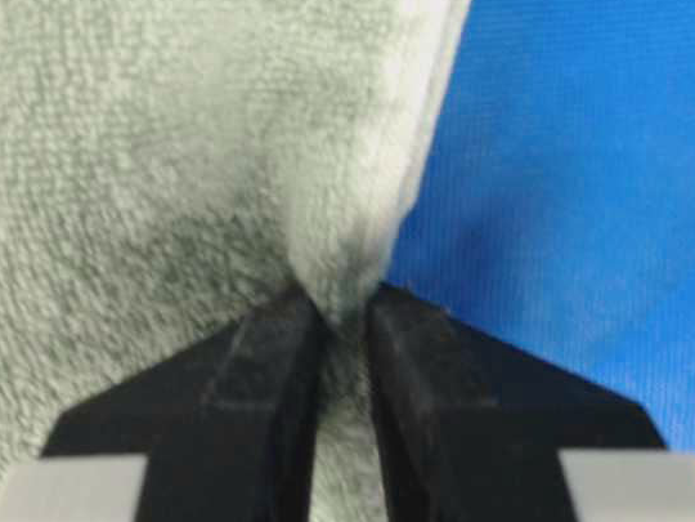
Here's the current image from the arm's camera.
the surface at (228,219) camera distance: 141 mm
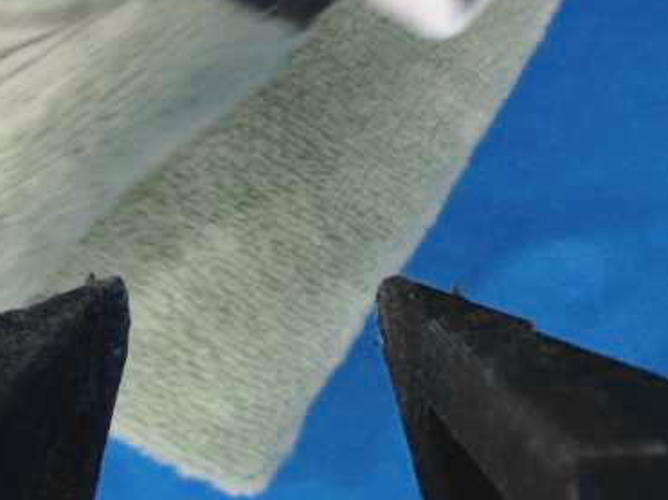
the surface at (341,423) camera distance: 287 mm
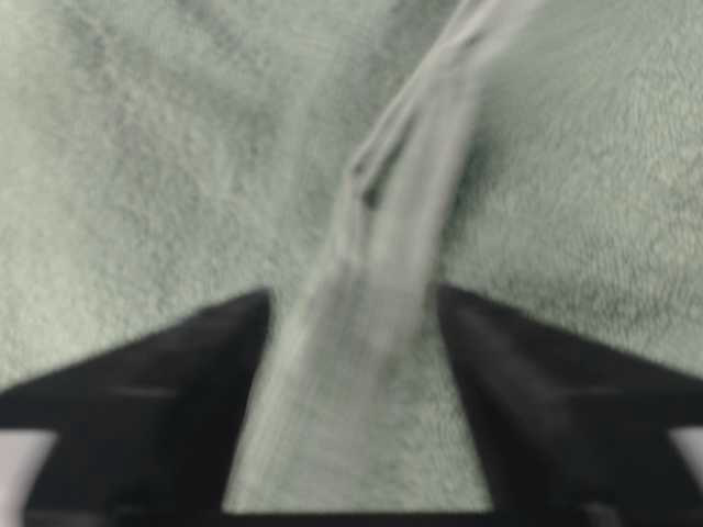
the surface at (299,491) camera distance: 188 mm
